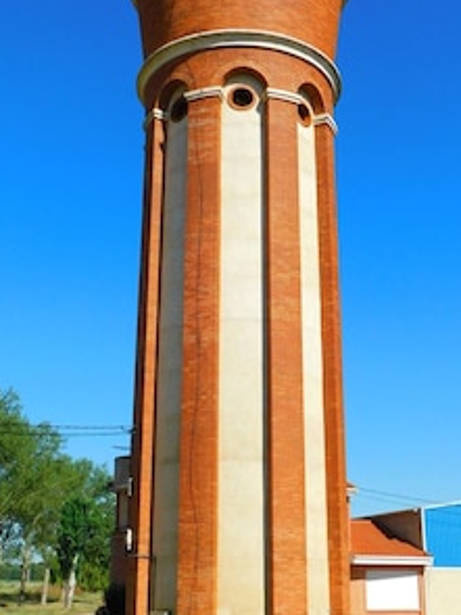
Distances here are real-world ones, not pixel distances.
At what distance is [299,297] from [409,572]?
76.8 ft

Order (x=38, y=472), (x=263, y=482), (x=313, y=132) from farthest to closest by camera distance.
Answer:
(x=38, y=472) → (x=313, y=132) → (x=263, y=482)

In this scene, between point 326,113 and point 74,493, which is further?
point 74,493

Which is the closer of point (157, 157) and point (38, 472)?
point (157, 157)

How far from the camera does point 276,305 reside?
19.1 metres

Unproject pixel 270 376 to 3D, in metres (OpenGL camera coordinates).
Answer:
(0.85, -1.46, -18.66)

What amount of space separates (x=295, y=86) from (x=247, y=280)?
507 cm

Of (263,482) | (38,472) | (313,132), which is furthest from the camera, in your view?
(38,472)

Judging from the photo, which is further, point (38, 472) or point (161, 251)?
point (38, 472)

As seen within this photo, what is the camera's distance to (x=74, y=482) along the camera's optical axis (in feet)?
232

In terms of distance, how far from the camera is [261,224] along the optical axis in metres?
19.8

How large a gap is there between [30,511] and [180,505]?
154ft

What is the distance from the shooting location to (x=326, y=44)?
2218 centimetres

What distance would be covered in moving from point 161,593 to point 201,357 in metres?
5.01

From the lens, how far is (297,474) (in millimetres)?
18245

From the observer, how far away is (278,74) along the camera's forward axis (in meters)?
20.7

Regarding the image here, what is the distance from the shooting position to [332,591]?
1870 centimetres

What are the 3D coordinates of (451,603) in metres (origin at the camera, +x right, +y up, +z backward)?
(9.79, -13.10, -38.78)

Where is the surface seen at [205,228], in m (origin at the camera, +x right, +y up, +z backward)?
(-0.57, 1.80, -19.64)

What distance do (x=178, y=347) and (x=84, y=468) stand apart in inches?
2399

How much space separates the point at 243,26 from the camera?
67.6 feet

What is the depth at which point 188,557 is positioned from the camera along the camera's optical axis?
17.8 metres

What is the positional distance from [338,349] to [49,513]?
50066 mm
